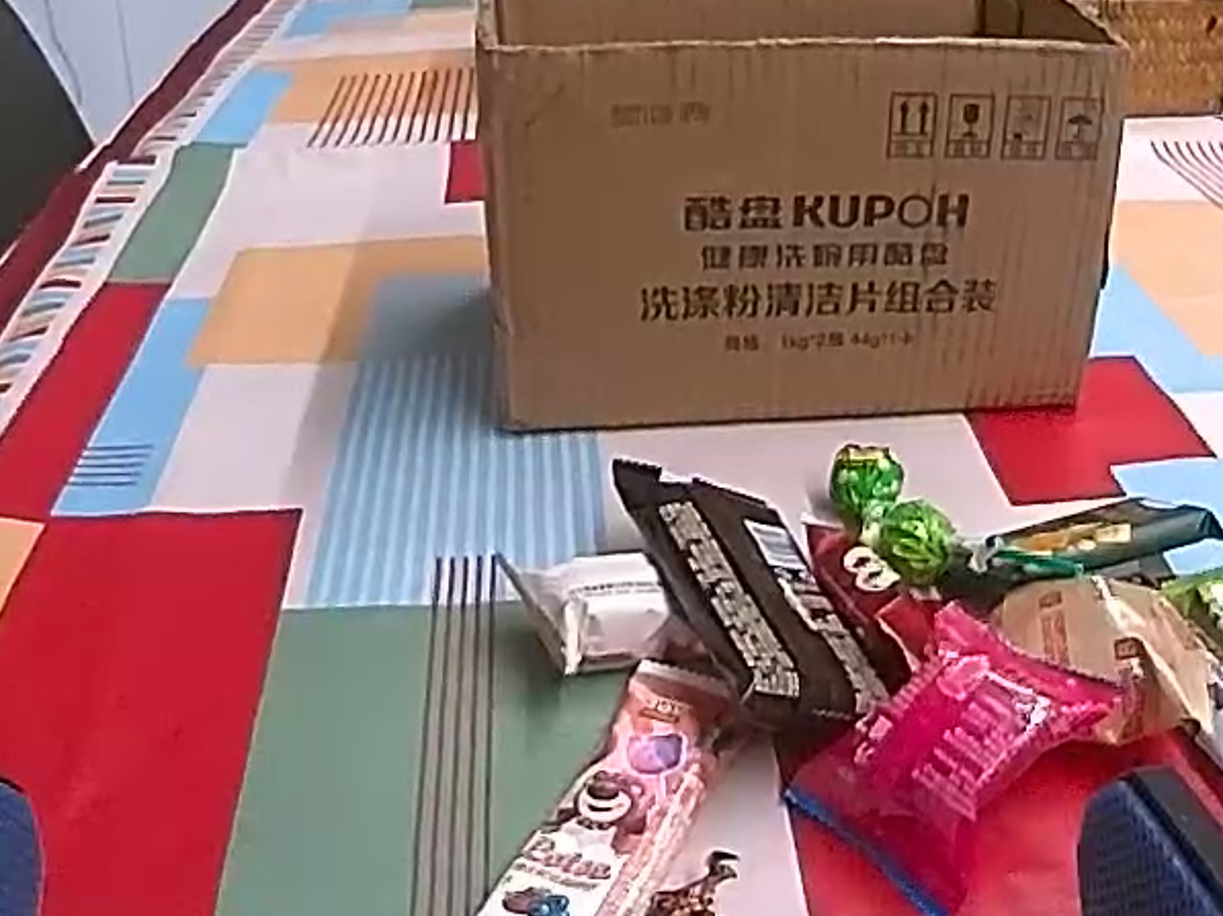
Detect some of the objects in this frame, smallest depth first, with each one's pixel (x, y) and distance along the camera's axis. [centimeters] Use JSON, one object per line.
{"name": "brown snack packet", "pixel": [1101, 626], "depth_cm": 31.2}
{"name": "black snack packet", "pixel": [740, 580], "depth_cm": 34.6}
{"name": "green wrapped candy", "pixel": [916, 539], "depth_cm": 37.7}
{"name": "green wrapped candy", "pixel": [865, 482], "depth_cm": 41.0}

